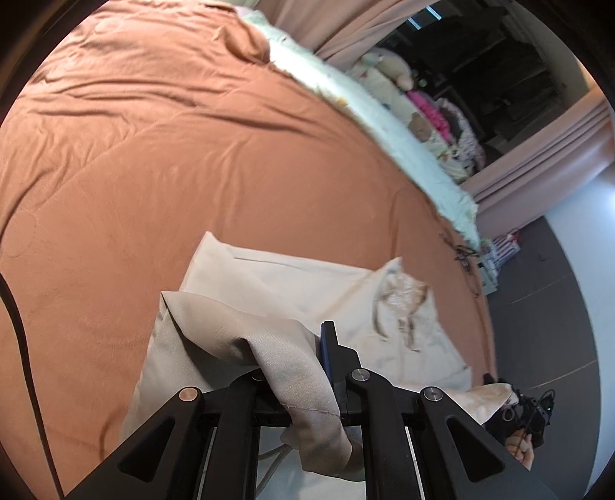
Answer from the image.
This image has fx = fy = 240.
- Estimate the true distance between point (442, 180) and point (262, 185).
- 41.3in.
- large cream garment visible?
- Yes.
